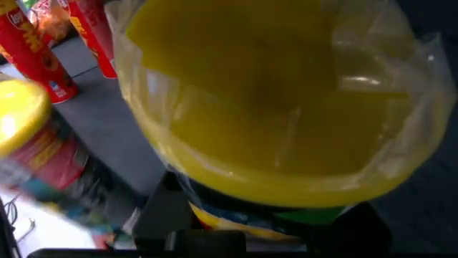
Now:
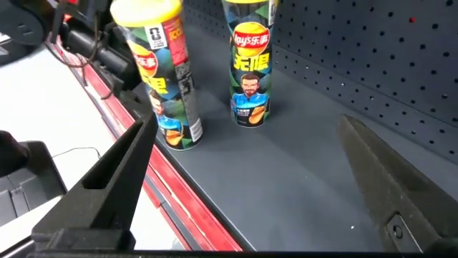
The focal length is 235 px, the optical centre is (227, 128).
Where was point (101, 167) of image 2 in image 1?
on the gripper
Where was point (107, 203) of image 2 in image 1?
on the gripper
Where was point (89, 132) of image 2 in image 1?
hidden
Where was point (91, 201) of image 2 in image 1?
on the gripper
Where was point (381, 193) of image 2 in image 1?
on the gripper
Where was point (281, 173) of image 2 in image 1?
out of view
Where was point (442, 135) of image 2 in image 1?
out of view
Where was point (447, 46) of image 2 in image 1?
out of view
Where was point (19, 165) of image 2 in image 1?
out of view
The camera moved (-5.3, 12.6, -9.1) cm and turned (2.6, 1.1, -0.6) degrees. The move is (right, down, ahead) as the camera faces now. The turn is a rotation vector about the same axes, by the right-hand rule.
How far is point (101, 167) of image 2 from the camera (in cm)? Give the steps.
Match in image 1: it moves with the camera, so can't triangulate
Depth by eye ~ 8.2 cm
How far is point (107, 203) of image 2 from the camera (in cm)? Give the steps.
Match in image 1: it moves with the camera, so can't triangulate
Depth by eye ~ 7.2 cm
